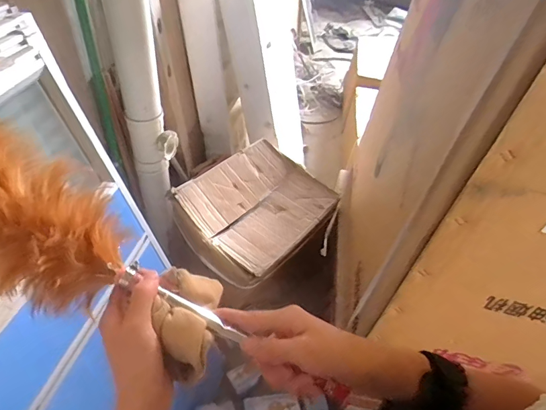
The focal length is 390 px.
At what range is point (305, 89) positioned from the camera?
2.854m

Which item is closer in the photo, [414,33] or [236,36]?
[414,33]

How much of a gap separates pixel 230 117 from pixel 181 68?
11.18 inches

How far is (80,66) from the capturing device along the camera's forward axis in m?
1.047

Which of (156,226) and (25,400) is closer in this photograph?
(25,400)

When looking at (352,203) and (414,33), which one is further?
(352,203)

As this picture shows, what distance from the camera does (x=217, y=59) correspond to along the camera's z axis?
147.0 centimetres

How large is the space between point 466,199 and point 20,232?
53.3 cm

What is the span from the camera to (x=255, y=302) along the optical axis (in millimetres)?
1632

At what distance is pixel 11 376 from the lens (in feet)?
2.530

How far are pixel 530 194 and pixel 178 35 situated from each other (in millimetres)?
1265

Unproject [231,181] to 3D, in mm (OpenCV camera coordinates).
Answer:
(-157, -86, 1441)

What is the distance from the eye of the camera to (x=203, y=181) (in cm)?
137.9

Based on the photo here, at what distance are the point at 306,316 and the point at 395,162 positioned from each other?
771 mm

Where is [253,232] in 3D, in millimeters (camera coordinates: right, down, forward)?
(-70, 95, 1357)

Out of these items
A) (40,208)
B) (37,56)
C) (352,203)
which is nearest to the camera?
(40,208)

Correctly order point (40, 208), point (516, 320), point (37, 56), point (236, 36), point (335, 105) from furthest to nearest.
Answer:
1. point (335, 105)
2. point (236, 36)
3. point (516, 320)
4. point (37, 56)
5. point (40, 208)

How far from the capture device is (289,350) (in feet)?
1.085

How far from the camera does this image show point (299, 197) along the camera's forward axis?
148.6 cm

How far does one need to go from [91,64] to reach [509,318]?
1.133 metres

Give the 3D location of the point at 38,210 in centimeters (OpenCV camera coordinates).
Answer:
(-19.9, 0.4, 32.1)

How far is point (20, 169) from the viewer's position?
35.3 cm

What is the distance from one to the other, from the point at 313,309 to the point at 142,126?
938 millimetres
